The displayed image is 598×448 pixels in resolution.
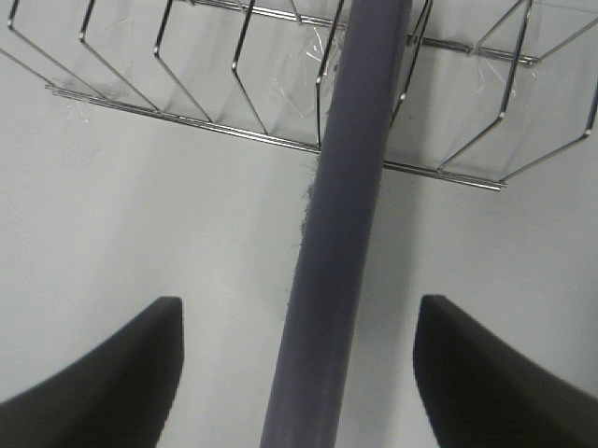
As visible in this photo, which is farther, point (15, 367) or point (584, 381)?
point (15, 367)

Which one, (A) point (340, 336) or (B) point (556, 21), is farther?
(B) point (556, 21)

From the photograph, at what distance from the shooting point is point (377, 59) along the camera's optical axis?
20.4cm

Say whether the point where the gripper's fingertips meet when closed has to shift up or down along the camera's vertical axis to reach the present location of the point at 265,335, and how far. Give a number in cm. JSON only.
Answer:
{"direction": "down", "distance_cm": 5.0}

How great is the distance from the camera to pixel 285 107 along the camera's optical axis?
0.306 metres

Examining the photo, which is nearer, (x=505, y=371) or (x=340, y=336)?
(x=505, y=371)

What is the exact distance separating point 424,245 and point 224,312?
0.437ft

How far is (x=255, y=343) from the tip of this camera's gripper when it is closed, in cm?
18.7

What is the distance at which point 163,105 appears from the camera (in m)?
0.314

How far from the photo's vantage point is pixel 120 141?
12.41 inches

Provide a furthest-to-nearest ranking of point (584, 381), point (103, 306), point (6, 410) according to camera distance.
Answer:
point (103, 306)
point (584, 381)
point (6, 410)

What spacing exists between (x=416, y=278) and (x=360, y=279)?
108 millimetres

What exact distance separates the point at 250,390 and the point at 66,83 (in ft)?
0.782

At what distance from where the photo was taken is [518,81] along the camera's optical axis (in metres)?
0.291

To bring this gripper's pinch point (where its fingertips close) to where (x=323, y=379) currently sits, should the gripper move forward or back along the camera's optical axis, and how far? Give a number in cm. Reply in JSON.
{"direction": "forward", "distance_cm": 5.7}

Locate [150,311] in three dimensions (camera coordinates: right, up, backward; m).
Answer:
(-0.033, -0.023, -0.105)

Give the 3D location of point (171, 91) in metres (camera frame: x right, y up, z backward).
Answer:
(-0.086, 0.077, -0.314)

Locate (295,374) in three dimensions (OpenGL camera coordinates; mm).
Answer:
(-1, -63, -177)

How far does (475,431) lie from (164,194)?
0.843ft

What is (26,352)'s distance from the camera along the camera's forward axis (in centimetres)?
31.3

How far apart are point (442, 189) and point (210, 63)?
17.2 cm

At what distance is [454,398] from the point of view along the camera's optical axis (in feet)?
0.324

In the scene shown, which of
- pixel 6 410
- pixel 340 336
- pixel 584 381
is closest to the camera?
pixel 6 410

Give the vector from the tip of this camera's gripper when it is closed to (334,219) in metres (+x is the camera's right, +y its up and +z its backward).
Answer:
(0.014, 0.026, -0.071)

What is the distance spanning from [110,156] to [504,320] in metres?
0.271

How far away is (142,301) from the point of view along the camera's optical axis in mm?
307

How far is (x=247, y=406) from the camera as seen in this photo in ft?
0.968
